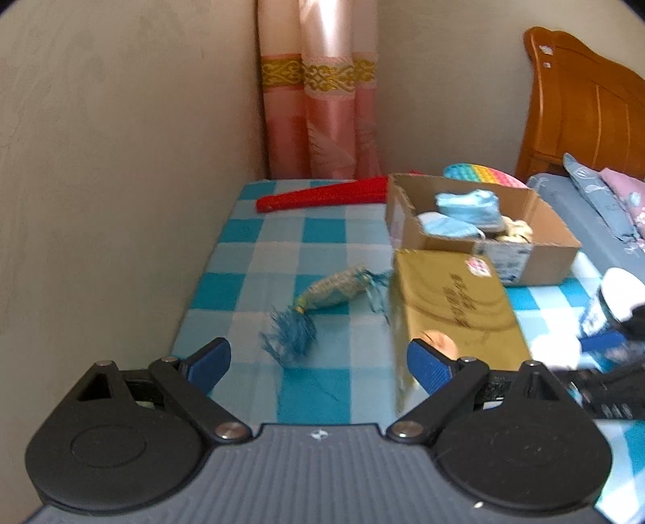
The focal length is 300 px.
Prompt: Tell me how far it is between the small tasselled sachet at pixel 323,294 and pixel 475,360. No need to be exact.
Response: The 3D distance between the small tasselled sachet at pixel 323,294 and pixel 475,360 comes to 174 millimeters.

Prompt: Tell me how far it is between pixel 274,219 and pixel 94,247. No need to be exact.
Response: The 3D distance between pixel 274,219 and pixel 94,247 comes to 272 millimeters.

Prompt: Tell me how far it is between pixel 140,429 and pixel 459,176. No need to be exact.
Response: The 3D distance between pixel 140,429 and pixel 459,176 comes to 576 millimeters.

